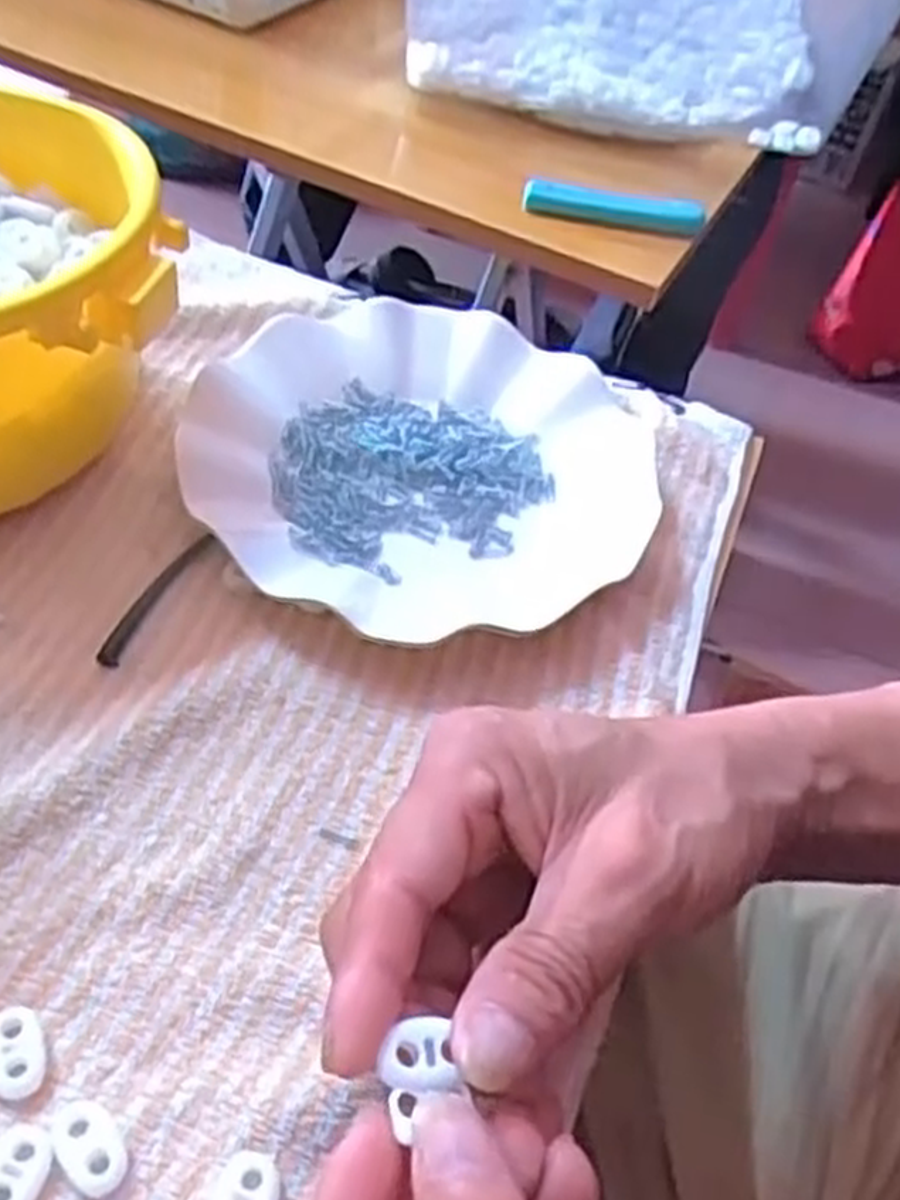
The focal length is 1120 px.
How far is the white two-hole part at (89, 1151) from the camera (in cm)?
27.7
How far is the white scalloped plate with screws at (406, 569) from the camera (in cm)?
44.9
